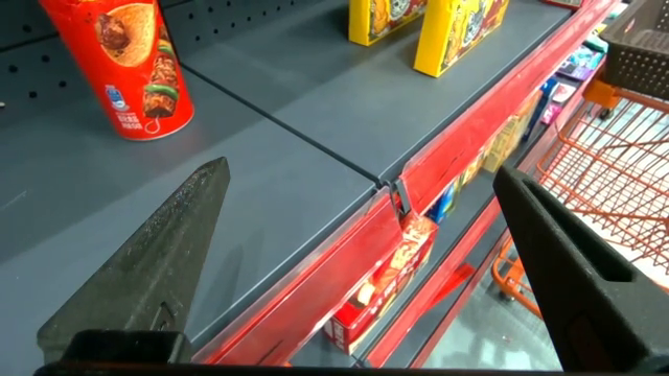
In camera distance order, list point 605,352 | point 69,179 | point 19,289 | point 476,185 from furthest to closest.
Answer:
point 476,185
point 69,179
point 19,289
point 605,352

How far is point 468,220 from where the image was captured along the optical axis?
764 millimetres

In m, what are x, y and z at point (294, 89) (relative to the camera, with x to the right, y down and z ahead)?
(-0.035, -0.102, 0.334)

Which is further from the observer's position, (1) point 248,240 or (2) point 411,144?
(2) point 411,144

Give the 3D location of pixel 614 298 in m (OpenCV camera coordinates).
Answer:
(0.060, 0.022, 0.072)

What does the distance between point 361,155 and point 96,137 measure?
8.80 inches

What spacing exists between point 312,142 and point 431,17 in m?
0.170

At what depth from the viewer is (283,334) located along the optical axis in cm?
20.1

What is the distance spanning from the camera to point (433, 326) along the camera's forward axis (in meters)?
0.998

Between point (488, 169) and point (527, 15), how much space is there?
47.0cm

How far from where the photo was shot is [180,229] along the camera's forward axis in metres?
0.090

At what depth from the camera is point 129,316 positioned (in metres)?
0.069

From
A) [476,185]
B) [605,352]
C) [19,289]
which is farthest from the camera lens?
[476,185]

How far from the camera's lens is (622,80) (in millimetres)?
583

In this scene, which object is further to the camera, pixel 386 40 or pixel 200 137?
pixel 386 40

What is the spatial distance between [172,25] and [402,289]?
51.4cm

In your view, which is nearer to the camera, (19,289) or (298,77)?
(19,289)

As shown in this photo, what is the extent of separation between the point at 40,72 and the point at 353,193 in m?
0.293

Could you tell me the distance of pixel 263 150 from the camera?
27.8 cm

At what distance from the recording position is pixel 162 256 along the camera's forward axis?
0.082 m

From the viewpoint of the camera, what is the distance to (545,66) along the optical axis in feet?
1.258

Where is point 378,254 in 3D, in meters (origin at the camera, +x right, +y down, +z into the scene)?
(0.035, 0.043, 0.247)

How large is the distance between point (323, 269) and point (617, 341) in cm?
16.0
